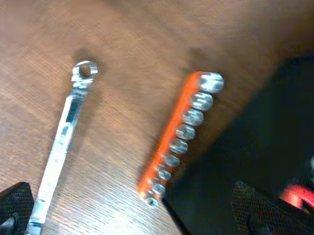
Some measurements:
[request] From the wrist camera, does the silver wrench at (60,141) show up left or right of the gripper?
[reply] Easy: left.
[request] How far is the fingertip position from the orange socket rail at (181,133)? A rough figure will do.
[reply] approx 86 mm
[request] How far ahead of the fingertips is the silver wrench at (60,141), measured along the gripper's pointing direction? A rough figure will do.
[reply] Approximately 63 mm.
